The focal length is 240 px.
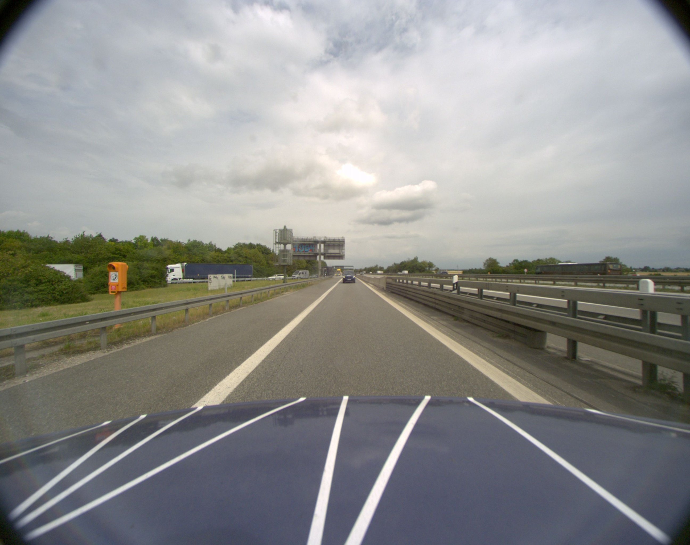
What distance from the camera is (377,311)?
999 centimetres

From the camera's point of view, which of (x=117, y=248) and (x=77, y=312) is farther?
(x=117, y=248)

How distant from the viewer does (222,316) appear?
9996 mm

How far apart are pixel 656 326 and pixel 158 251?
2592 inches

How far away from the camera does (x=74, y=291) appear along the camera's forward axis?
1668cm

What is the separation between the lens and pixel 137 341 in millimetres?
6238

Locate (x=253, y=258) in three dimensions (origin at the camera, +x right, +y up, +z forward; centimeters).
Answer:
(-2524, 452, 6617)

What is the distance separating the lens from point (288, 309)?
11.1 metres

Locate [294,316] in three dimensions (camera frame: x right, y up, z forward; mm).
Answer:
(-1947, -1555, 9065)

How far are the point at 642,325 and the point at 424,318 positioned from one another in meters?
5.70

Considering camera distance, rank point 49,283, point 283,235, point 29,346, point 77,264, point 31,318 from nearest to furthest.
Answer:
point 29,346 < point 31,318 < point 49,283 < point 283,235 < point 77,264

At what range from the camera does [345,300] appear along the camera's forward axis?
14.1m

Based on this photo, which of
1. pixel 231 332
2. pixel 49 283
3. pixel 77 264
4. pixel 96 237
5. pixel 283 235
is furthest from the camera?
pixel 96 237

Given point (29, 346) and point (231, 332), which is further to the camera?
point (231, 332)

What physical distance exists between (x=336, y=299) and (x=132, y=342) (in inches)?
380

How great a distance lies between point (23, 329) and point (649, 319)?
15733mm

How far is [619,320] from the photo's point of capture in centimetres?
304

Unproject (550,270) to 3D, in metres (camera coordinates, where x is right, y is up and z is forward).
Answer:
(39.47, 0.92, 46.83)

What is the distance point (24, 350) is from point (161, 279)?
122ft

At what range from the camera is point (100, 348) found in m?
5.16

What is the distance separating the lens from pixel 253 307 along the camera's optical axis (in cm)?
1218

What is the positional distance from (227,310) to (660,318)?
11662 mm

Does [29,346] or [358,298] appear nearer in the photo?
[29,346]
